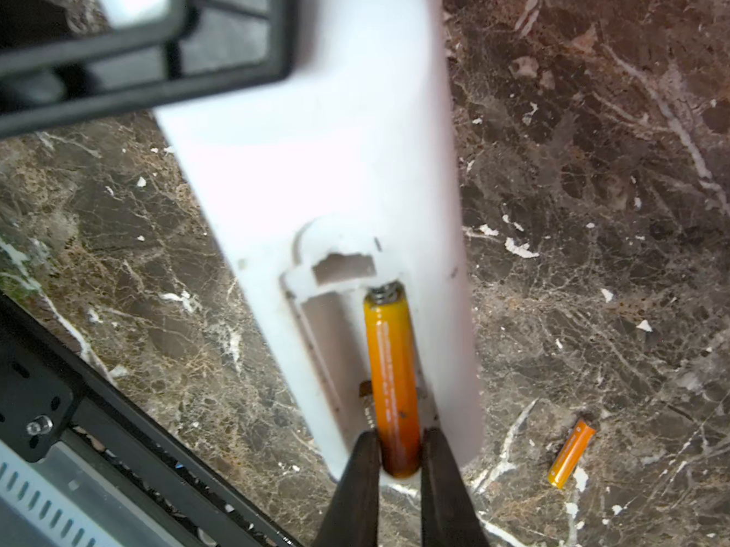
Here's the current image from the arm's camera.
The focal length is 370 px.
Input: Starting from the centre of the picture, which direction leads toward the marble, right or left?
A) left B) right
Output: B
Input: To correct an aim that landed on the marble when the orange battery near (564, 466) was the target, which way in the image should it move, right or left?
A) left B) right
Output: A
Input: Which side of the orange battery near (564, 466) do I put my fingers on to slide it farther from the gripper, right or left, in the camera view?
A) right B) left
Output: B
